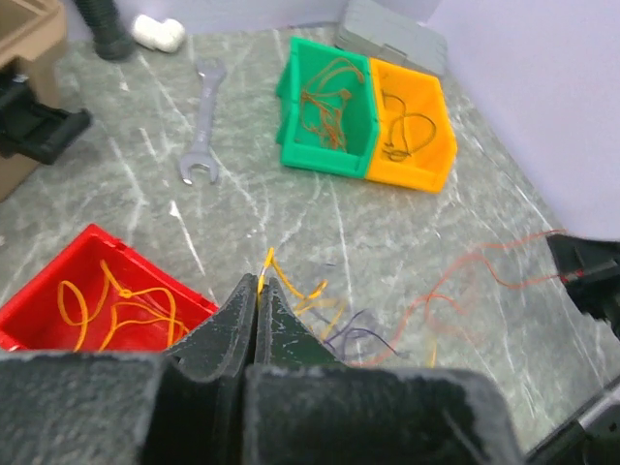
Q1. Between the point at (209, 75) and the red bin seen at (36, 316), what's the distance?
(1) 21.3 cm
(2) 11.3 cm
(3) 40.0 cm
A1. (3)

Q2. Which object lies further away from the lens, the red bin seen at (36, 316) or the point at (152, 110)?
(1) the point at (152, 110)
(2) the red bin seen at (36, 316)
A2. (1)

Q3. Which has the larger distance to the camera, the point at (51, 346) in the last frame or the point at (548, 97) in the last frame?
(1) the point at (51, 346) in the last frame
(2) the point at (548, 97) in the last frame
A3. (2)

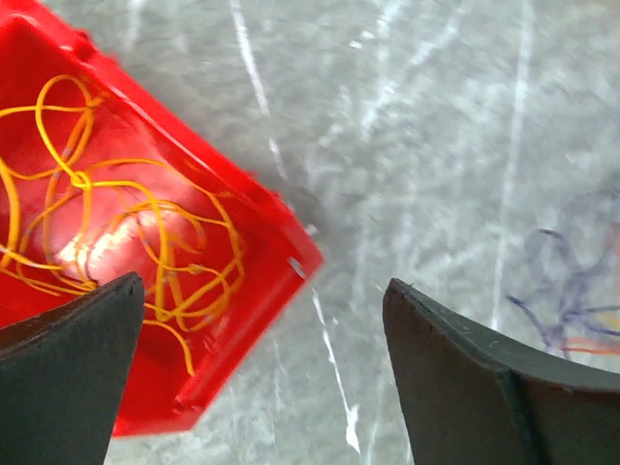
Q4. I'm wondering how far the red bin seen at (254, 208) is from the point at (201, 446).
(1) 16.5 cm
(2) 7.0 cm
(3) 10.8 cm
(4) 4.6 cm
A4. (1)

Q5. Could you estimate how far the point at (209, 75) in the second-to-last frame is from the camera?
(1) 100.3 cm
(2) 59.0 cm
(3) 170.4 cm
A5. (2)

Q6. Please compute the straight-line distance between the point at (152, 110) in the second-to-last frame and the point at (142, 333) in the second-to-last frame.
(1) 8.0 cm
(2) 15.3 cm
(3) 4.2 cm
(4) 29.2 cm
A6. (4)

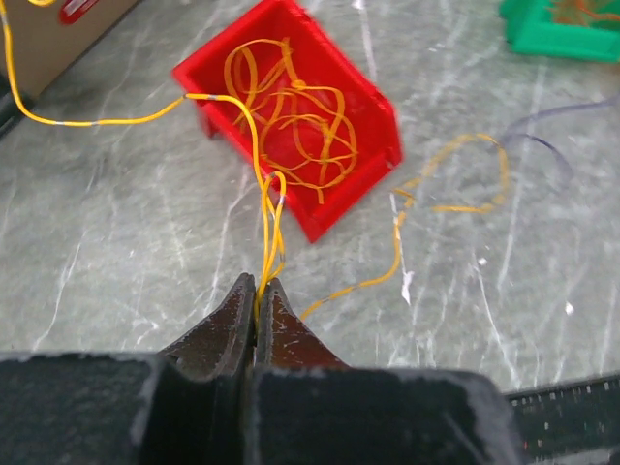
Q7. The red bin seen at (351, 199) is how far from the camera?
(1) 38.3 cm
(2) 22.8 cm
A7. (1)

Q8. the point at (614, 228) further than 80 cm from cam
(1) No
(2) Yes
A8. (1)

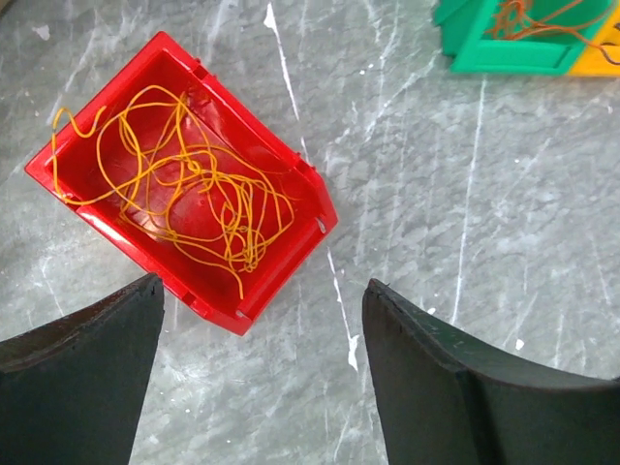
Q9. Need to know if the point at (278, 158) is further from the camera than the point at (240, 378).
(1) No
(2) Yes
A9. (1)

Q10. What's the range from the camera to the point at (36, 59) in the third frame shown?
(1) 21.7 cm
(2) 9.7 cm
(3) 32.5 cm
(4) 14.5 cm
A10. (3)

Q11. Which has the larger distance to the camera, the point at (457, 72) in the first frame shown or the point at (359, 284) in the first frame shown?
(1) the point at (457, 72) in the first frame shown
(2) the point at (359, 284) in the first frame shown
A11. (1)

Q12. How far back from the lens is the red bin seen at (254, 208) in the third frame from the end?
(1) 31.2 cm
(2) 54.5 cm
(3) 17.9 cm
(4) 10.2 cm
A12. (3)

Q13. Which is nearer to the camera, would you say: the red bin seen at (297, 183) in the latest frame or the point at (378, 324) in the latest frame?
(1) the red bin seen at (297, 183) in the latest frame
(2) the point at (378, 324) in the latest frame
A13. (2)

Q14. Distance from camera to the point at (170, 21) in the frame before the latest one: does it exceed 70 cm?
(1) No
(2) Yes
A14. (1)

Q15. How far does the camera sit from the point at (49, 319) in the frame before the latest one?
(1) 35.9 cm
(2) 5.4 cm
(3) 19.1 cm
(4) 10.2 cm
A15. (1)

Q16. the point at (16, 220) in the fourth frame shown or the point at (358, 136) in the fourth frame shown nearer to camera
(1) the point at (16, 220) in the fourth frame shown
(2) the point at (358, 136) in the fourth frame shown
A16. (1)

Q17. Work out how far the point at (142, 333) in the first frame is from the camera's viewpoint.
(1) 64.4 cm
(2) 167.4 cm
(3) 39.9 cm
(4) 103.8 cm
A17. (3)

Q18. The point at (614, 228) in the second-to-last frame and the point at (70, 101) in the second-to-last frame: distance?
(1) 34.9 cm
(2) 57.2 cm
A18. (2)

